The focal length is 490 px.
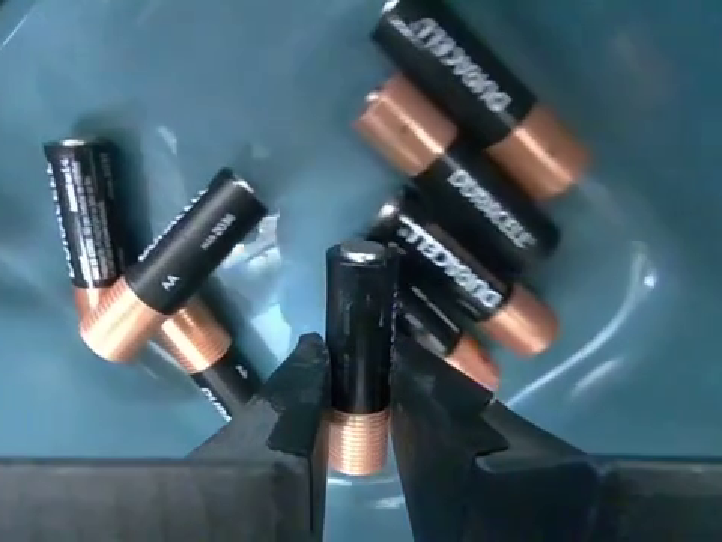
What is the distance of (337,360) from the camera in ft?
0.298

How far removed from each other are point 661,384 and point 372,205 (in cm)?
8.8

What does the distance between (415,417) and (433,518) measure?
0.050 feet

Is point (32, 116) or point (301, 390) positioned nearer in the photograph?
point (301, 390)

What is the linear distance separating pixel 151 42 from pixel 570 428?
14.0 centimetres

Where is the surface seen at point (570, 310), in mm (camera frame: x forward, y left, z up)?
(123, -51, -10)

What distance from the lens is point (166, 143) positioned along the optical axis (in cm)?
10.6

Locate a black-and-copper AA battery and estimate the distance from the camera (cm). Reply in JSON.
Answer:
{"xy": [360, 354], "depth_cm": 8.9}

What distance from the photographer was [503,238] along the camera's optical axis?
0.342 feet

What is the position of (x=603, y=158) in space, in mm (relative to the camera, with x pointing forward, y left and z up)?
(108, -51, 24)

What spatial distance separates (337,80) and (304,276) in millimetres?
45

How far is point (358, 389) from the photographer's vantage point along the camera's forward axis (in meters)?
0.090

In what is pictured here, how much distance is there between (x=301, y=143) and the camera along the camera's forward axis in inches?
4.19

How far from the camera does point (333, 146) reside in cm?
10.6

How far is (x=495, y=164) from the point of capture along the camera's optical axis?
101mm

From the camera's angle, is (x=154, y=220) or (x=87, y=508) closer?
(x=87, y=508)

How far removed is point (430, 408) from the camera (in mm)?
74

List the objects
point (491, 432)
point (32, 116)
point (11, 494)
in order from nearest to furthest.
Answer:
1. point (11, 494)
2. point (491, 432)
3. point (32, 116)
